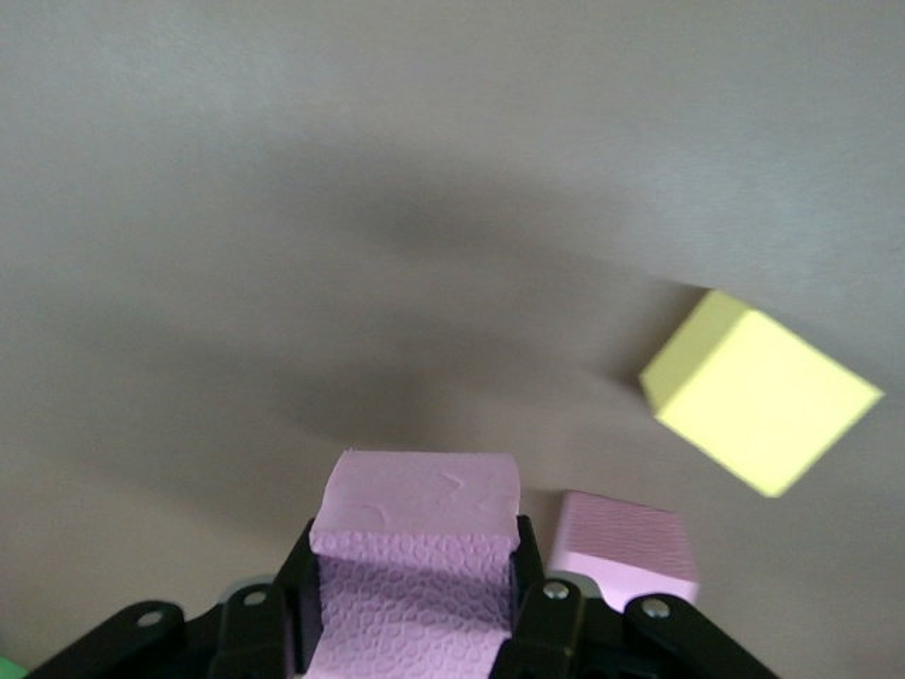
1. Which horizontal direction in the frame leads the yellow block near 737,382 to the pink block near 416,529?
Left.
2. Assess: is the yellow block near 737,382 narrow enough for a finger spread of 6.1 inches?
Yes.
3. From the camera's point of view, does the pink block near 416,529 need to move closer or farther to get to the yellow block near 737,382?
Farther.
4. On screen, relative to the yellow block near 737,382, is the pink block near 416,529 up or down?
Down.
